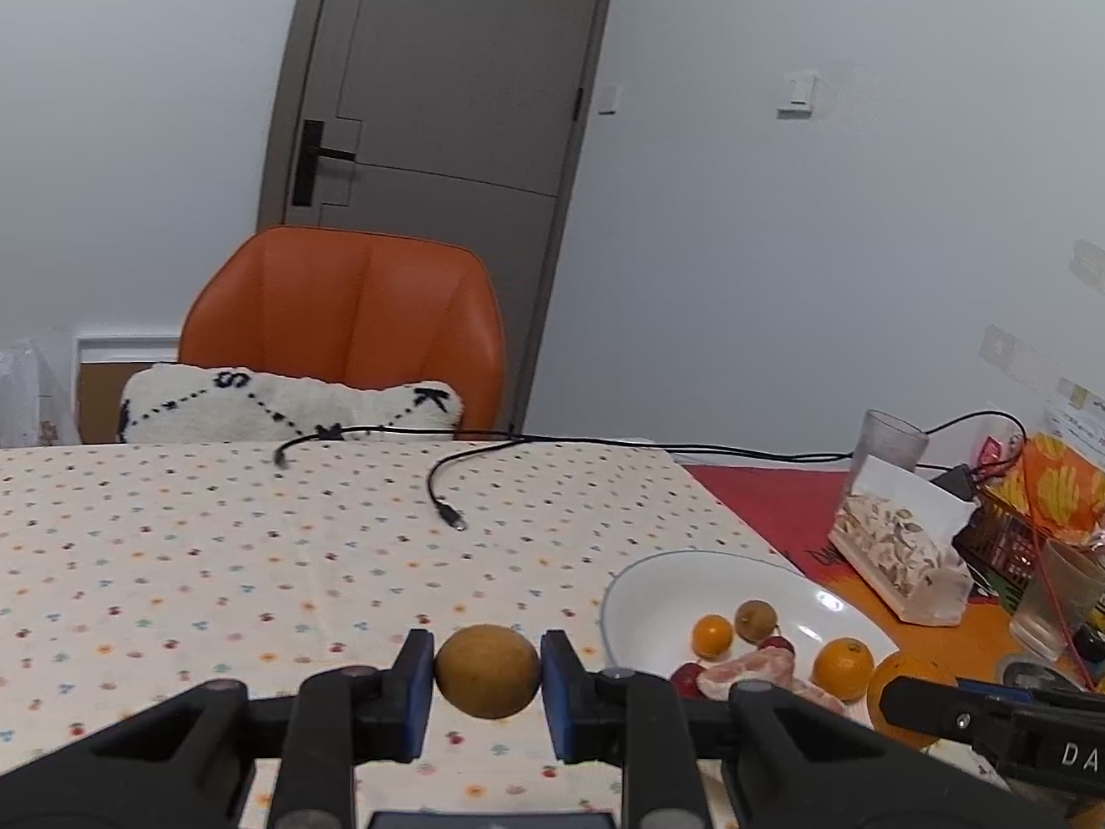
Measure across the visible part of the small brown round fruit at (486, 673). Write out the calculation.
Actual span ~ 2.1 cm
Edge pixels: (486, 624), (486, 718)
Apparent span = 718 - 624 = 94 px
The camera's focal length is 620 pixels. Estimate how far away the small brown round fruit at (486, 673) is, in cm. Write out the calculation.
Distance = focal length * actual span / apparent span = 620 * 2.1 / 94 = 13.9 cm
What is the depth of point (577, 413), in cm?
172.1
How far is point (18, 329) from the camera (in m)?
1.290
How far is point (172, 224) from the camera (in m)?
1.358
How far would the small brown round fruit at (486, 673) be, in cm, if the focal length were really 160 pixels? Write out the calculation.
Distance = focal length * actual span / apparent span = 160 * 2.1 / 94 = 3.6 cm
